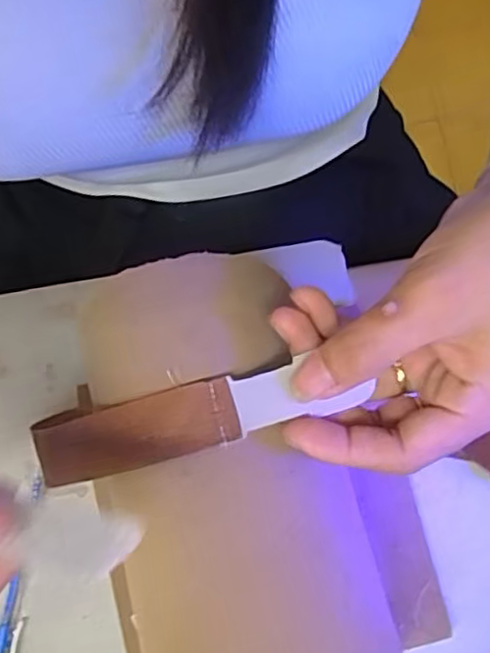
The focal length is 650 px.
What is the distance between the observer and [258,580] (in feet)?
0.740

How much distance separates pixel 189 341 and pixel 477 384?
107 millimetres

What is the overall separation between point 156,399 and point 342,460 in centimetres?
7.3

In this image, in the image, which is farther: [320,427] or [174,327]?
[174,327]

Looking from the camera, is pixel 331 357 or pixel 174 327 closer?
pixel 331 357

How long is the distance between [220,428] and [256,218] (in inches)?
8.29

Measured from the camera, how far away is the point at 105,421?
0.829ft

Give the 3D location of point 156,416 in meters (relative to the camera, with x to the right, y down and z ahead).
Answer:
(-0.033, 0.033, 0.241)

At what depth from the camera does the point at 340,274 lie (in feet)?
1.284

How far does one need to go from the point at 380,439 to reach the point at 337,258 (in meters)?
0.193

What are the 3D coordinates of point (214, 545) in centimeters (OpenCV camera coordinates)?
(-1.1, 7.8, 22.9)

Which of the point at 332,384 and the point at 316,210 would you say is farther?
the point at 316,210

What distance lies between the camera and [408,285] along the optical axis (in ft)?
0.681

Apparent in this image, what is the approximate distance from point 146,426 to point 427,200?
29.9 cm

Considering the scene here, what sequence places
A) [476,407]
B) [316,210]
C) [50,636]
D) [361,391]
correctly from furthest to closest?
[316,210] → [50,636] → [361,391] → [476,407]

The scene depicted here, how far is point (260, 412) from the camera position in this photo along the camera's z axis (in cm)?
23.4

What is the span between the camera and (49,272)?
0.446 meters

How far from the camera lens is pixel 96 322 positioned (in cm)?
28.5

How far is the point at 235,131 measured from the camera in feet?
0.829

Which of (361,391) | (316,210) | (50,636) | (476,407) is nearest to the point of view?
(476,407)

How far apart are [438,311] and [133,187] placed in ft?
0.779

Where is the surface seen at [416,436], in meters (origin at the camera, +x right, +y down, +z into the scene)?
(0.058, 0.037, 0.214)

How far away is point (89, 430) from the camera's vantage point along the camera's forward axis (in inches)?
10.10
